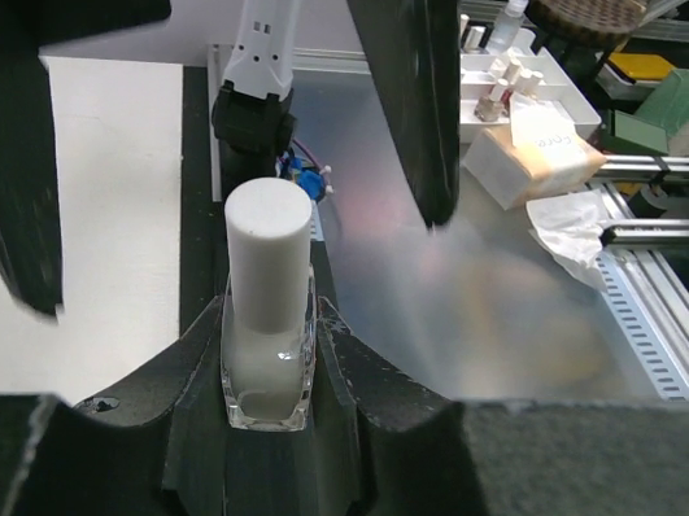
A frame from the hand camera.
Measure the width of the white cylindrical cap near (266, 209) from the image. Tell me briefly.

The white cylindrical cap near (266, 209) measures 1.6 cm across.

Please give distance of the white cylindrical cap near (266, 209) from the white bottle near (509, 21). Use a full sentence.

In the real scene, the white cylindrical cap near (266, 209) and the white bottle near (509, 21) are separated by 91.7 cm, point to point.

